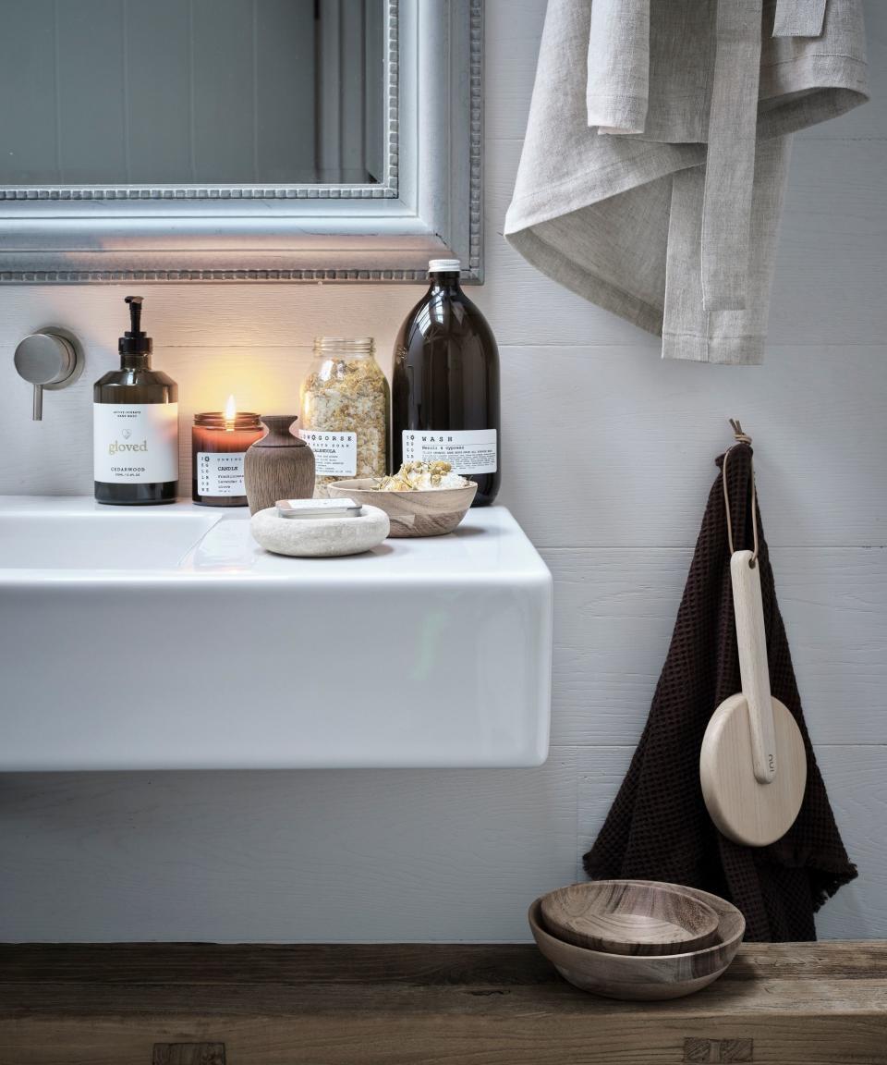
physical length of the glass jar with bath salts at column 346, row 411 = 0.13 meters
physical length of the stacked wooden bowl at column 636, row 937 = 0.18 meters
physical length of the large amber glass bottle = 0.23 meters
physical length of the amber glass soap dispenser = 0.19 meters
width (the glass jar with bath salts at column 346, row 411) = 0.08 meters
